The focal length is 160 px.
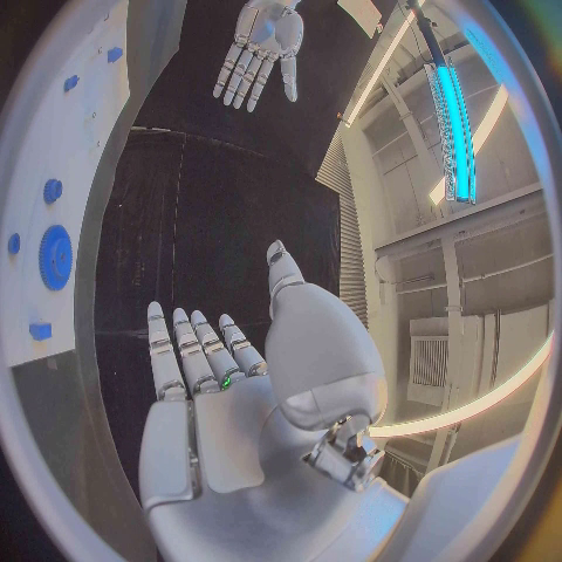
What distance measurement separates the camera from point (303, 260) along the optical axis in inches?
38.51

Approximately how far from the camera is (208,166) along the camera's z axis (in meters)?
0.715

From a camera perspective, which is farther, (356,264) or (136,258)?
(356,264)

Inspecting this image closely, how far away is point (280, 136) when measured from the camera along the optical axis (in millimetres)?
834

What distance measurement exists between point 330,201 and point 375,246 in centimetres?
94.7

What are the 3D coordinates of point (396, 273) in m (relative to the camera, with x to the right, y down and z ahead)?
(1.669, -0.075, 1.831)

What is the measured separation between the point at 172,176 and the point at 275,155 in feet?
2.080

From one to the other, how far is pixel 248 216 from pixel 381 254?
175.1 centimetres

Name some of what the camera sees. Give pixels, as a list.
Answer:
- board (70,153)
- gear (55,259)

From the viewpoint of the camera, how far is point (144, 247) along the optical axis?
1.910 ft

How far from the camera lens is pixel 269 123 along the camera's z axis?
2.505 feet

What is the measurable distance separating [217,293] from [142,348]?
43.7cm

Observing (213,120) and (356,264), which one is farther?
(356,264)

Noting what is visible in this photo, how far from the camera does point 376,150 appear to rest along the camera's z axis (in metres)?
2.114

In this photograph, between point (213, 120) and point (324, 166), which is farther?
point (324, 166)

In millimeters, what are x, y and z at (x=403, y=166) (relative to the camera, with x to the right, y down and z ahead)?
(2065, -1477, 1828)

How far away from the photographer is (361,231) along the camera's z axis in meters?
1.513

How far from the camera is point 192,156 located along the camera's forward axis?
672 mm
